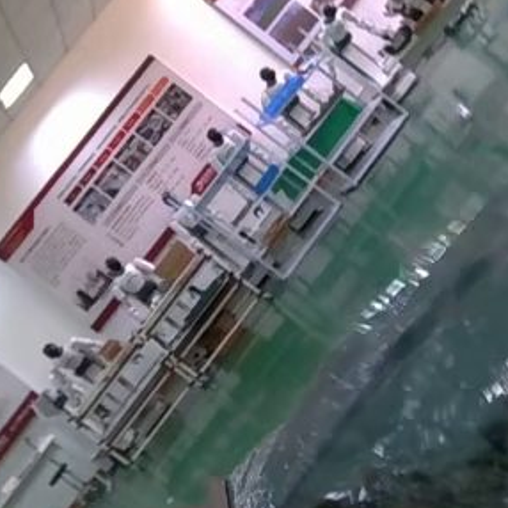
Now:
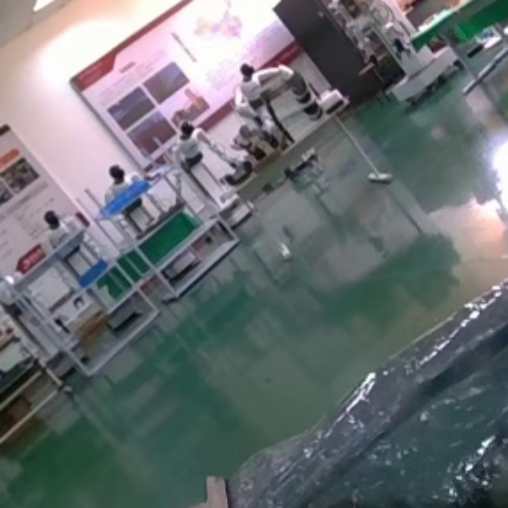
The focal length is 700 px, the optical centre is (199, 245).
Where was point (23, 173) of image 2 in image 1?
[177, 98]
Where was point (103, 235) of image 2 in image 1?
[268, 140]
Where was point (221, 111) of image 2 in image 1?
out of view
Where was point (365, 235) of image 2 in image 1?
out of view
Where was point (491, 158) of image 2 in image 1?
out of view
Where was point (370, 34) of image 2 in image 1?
out of view
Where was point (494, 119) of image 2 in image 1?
out of view
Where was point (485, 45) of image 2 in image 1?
out of view
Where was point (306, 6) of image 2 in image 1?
out of view
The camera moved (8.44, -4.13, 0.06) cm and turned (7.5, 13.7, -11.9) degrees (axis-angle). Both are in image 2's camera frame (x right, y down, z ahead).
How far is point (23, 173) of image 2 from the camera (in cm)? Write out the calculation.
Same point in image 1: (177, 98)
Lens distortion: small
Corrected for the turn = (177, 98) rotated by (-7.5, -13.7, 11.9) degrees = (30, 169)
Disparity in x = 30 - 23 = 7 px, too small to triangulate
Depth by eye: about 797.2 cm
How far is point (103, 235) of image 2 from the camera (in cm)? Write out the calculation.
Same point in image 1: (268, 140)
Lens distortion: small
Corrected for the turn = (268, 140) rotated by (-7.5, -13.7, 11.9) degrees = (111, 231)
Disparity in x = 111 - 103 = 8 px, too small to triangulate
Depth by eye: about 764.3 cm
